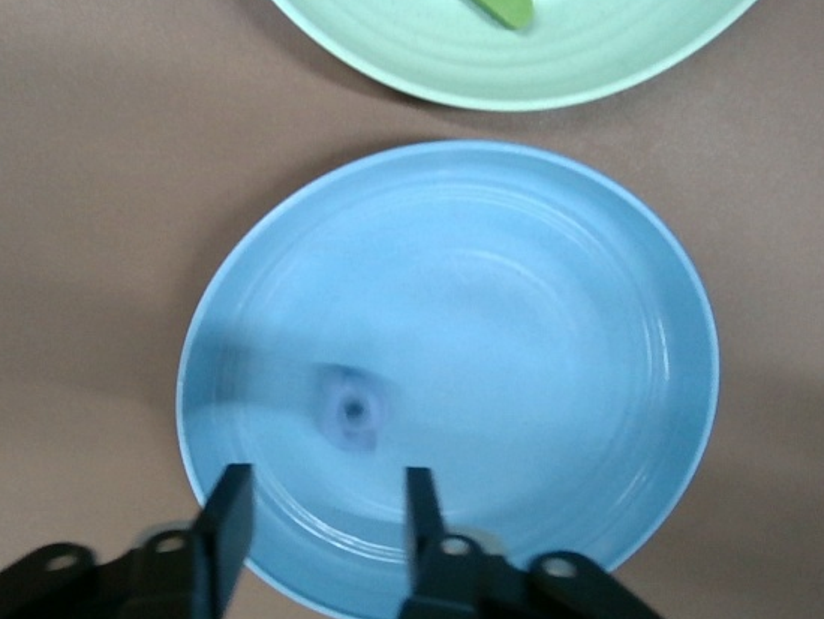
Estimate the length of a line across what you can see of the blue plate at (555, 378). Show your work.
Physical size ≈ 19.2 cm
Edges: (181, 443), (708, 306)
Apparent size = √((708 - 181)² + (443 - 306)²) = 545 px
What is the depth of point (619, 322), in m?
0.22
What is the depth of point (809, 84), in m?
0.21
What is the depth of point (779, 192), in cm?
21.8
